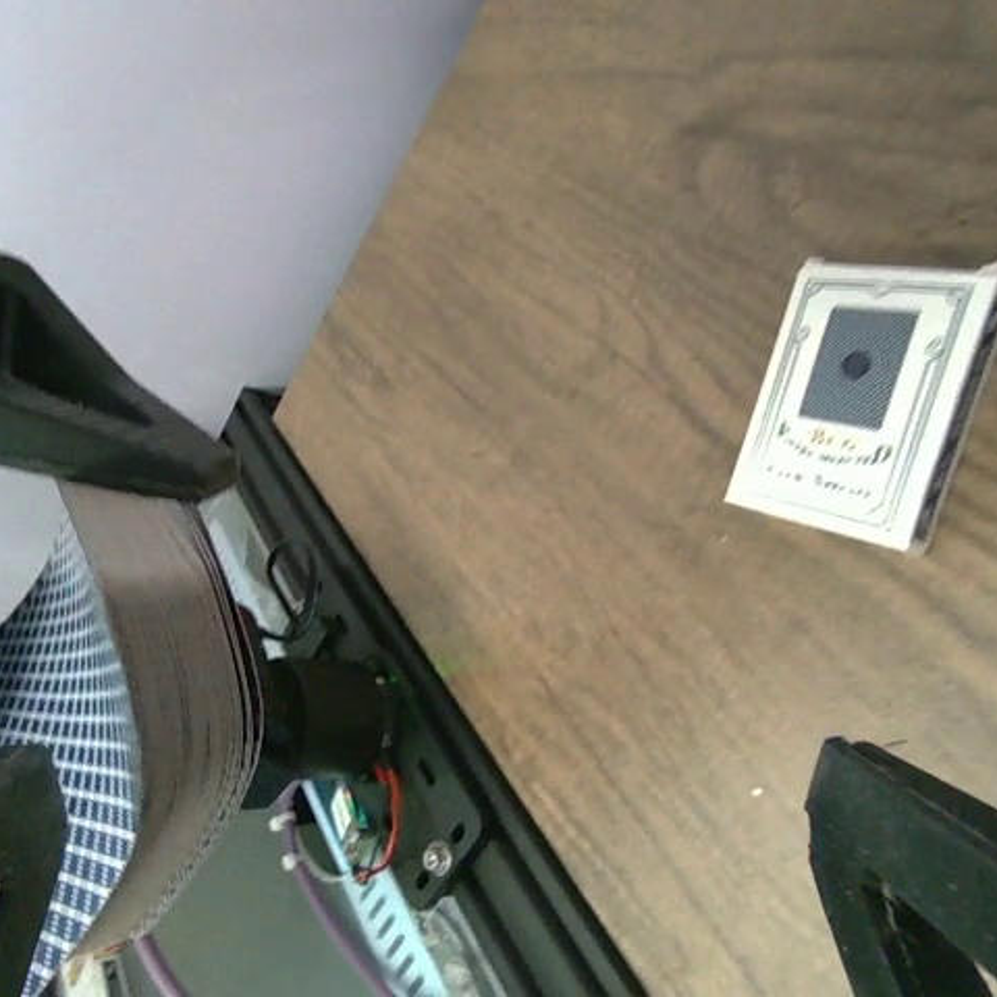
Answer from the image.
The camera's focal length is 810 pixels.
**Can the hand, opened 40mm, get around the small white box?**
no

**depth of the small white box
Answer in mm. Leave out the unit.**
264

